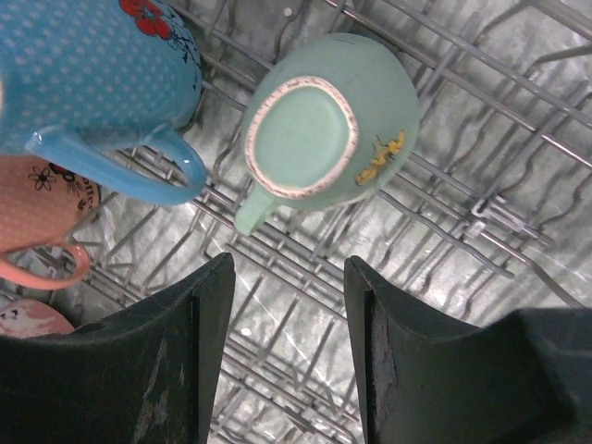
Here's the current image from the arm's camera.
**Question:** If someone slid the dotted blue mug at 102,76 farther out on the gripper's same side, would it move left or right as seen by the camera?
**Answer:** Left.

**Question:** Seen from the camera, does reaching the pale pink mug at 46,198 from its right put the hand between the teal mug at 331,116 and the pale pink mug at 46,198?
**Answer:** Yes.

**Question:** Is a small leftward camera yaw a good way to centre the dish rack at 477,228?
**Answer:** No.

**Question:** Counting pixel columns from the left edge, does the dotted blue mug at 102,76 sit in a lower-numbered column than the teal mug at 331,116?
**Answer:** Yes.

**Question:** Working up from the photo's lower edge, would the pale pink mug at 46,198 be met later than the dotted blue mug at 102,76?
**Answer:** No.

